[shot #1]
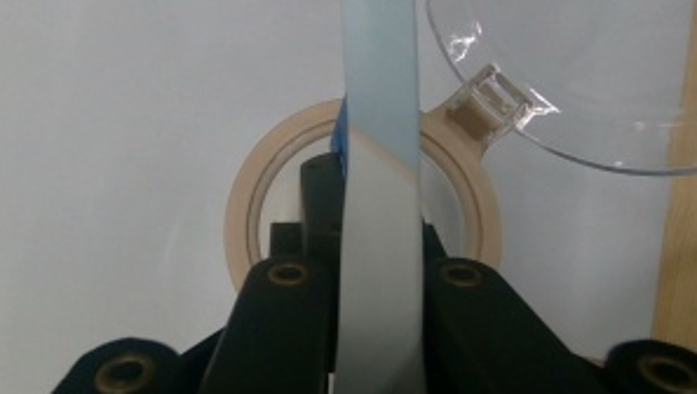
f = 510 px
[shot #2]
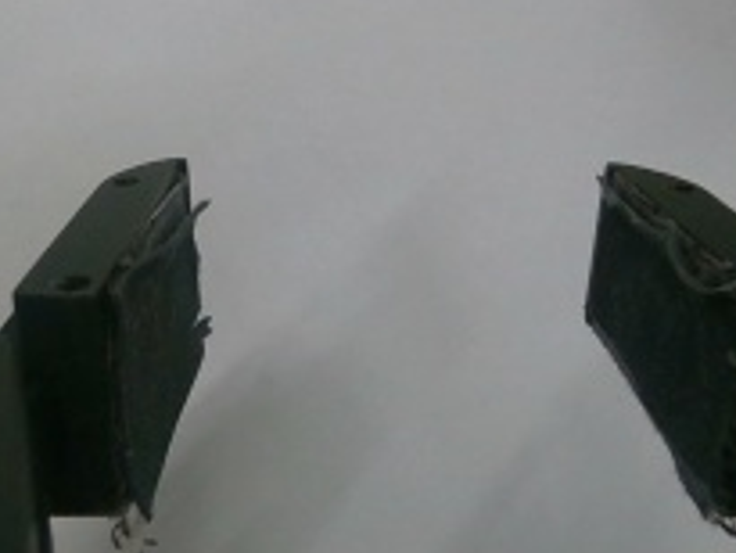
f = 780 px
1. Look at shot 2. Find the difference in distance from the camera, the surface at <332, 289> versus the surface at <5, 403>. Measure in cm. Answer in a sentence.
The range offset of the surface at <332, 289> beyond the surface at <5, 403> is 8.2cm.
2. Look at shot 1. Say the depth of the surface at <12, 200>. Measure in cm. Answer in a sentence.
The surface at <12, 200> is at a depth of 22.3cm.
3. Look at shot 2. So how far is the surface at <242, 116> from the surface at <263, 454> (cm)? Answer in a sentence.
The distance from the surface at <242, 116> to the surface at <263, 454> is 7.3cm.
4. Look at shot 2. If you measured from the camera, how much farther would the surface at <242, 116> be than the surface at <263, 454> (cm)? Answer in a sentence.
The surface at <242, 116> is more remote from the camera than the surface at <263, 454> by 3.7cm.
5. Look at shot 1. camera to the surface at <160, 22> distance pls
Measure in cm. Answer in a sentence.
The camera sees the surface at <160, 22> at a depth of 24.3cm.
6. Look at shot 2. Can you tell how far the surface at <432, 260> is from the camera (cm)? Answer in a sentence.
The estimated depth of the surface at <432, 260> from the camera is 15.3cm.
